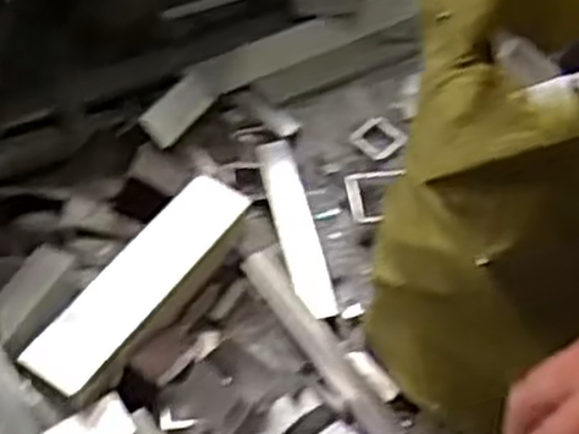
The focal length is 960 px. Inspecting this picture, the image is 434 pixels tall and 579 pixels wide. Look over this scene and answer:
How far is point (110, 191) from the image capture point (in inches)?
66.79

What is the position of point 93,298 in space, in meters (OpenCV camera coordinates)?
(-0.302, 0.125, 1.484)

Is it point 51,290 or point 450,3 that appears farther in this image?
point 51,290

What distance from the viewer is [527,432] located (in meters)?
0.501

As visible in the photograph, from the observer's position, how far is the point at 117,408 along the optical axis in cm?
138.1

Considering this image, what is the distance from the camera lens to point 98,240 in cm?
161.5

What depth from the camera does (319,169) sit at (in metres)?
1.822

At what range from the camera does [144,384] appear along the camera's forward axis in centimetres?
140.9

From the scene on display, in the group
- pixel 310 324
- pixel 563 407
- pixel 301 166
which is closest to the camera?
pixel 563 407

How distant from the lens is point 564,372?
49.7 cm

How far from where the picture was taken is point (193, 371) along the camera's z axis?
1.419m

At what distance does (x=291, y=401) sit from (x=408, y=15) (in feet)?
3.309

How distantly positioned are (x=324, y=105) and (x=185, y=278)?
57.1 centimetres

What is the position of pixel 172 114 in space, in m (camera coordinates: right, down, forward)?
(-0.221, -0.194, 1.802)

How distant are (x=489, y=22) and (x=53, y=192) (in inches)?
34.48

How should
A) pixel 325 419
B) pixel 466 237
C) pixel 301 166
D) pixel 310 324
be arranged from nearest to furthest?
pixel 466 237
pixel 325 419
pixel 310 324
pixel 301 166

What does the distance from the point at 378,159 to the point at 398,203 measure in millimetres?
575

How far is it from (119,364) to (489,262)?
58.1 cm

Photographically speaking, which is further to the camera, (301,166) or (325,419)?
(301,166)

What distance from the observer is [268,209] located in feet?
5.587

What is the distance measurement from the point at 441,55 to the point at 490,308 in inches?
12.01

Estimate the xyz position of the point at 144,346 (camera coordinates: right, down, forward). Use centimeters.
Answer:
(-21.6, 19.2, 144.7)

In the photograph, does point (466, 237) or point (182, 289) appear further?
point (182, 289)
